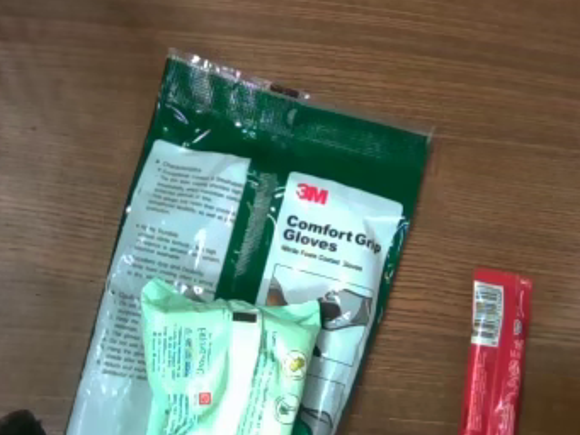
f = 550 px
- How far back from the lens is the point at (417, 0)?
- ~31.3 centimeters
- Depth reading at the point at (499, 160)?
- ~29.8 centimeters
- how far is it the point at (109, 179) to the point at (417, 0)
- ~19.5 centimeters
- What's the straight distance from the point at (12, 306) over to the point at (7, 323)?
- ~0.8 centimeters
- Camera-to-point at (12, 306) range?
- ~27.7 centimeters
- Depth to the point at (36, 196), please.
- ~28.7 centimeters
- From where this photo was taken, how far away is the point at (402, 7)?
- ~31.2 centimeters
- Camera distance of the point at (109, 179)?
- ~29.0 centimeters
